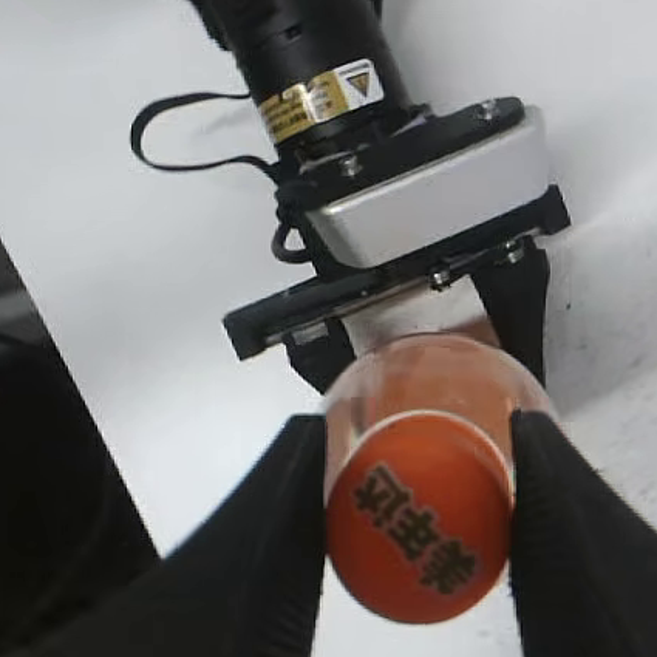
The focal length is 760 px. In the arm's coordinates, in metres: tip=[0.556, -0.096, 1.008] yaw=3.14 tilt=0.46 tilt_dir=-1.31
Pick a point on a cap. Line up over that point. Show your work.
Cap: at (418, 537)
Going straight down, the gripper lands at: (421, 478)
Gap right in the picture ≈ 0.001 m
Gap up in the picture ≈ -0.006 m
Picture right, in the arm's axes = (cos(yaw), sin(yaw)) = (cos(3.14), sin(3.14)) = (-1.000, 0.002)
Picture up, in the arm's axes = (-sin(yaw), cos(yaw)) = (-0.002, -1.000)
Move = gap right × picture right + gap up × picture up = 0.001 × (-1.000, 0.002) + (-0.006) × (-0.002, -1.000) = (-0.001, 0.006) m
New position = tip + move = (0.556, -0.096) + (-0.001, 0.006) = (0.555, -0.090) m
Length of the move = √((-0.001)² + 0.006²) = 0.006 m
Lined up before moving (within 0.02 m)? 0.006 < 0.02, so yes
